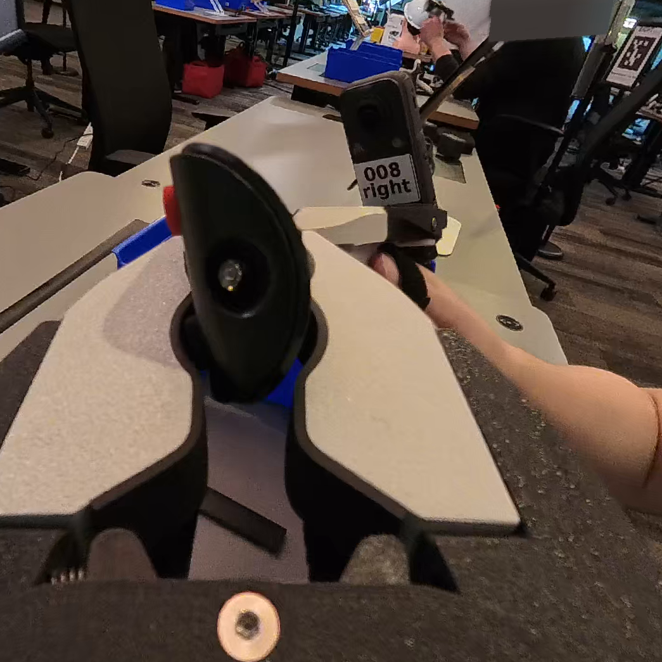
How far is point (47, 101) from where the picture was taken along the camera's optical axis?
9.276 feet

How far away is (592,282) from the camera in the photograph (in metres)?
2.942

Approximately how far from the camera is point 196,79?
4.274 meters

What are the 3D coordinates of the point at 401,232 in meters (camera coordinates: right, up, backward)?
(0.031, 0.048, -0.242)

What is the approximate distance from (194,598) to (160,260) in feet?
0.236

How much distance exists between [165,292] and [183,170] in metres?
0.030

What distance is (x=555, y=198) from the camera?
2.154 m

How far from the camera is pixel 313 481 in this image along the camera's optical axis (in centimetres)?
7.4

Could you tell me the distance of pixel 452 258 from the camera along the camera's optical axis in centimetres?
96.2

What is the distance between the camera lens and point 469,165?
1591 mm

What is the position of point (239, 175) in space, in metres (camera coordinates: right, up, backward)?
(-0.014, 0.025, -0.076)

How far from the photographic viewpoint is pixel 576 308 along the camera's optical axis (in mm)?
2633

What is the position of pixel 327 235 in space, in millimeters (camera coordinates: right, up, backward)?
(-2, 40, -206)

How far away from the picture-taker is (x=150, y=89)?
141.0cm
